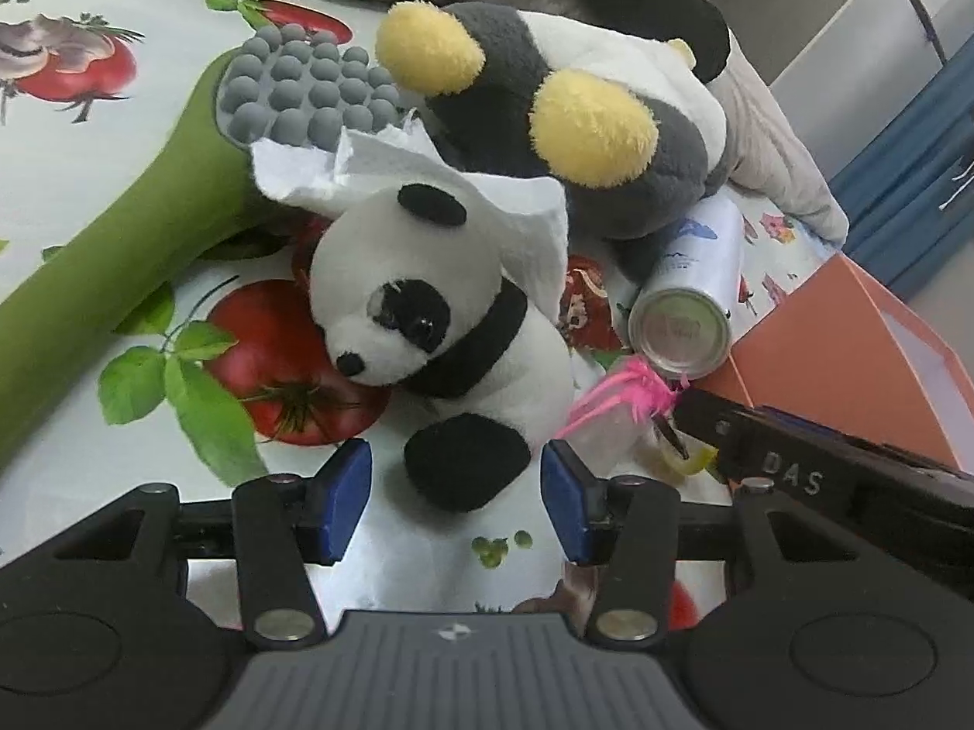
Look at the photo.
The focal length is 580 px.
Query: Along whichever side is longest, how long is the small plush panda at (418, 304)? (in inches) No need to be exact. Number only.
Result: 4
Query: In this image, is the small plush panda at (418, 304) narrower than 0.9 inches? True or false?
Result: false
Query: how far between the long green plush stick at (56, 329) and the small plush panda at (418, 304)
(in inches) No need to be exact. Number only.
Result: 4
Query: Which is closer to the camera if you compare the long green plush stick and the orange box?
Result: long green plush stick
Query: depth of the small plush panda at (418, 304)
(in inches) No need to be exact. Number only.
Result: 6
